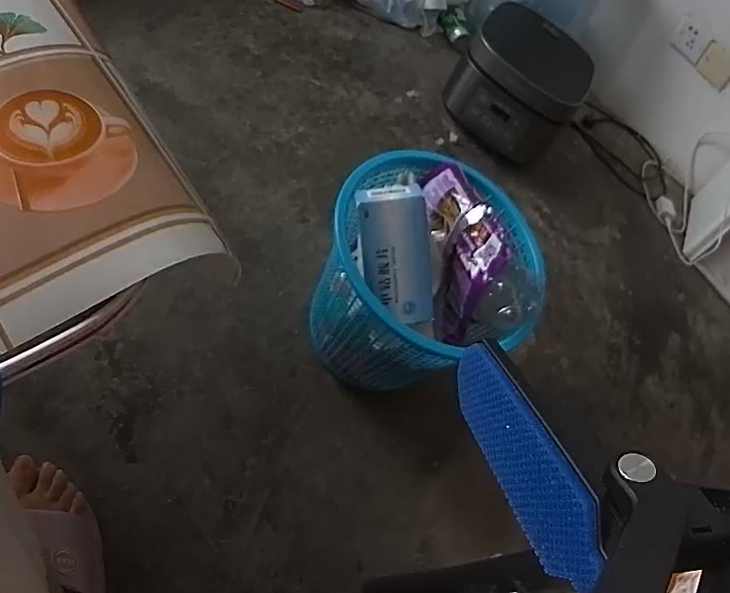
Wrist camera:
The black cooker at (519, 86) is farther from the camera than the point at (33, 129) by 70 centimetres.
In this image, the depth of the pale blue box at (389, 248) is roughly 55 centimetres.
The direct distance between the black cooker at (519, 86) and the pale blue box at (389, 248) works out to 50 centimetres.
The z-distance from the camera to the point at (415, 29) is 115 centimetres.
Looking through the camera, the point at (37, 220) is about 16 centimetres away.
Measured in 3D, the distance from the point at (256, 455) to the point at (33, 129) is 51 centimetres.
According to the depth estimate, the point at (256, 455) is 62 centimetres from the camera.
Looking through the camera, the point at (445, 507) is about 67 centimetres away.
